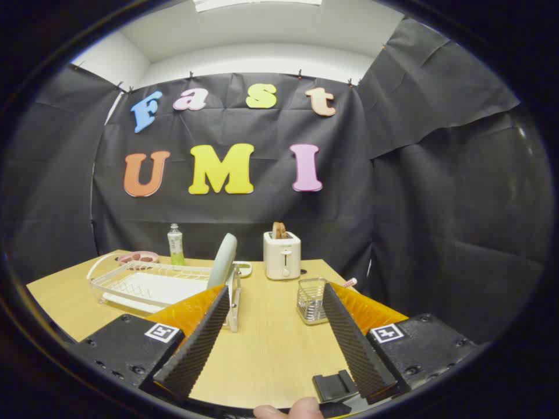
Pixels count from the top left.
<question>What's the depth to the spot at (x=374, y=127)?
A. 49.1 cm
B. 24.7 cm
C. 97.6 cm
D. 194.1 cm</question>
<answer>C. 97.6 cm</answer>
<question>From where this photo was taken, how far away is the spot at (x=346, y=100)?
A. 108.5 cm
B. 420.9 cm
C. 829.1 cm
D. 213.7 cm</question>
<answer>A. 108.5 cm</answer>
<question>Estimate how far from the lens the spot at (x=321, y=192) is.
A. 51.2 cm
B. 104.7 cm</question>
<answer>B. 104.7 cm</answer>
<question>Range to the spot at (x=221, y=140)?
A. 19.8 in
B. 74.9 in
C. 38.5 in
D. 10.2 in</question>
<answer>C. 38.5 in</answer>
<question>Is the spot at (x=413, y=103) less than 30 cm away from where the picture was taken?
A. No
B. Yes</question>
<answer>A. No</answer>
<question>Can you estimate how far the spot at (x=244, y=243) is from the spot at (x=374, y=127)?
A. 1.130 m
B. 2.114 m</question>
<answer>A. 1.130 m</answer>
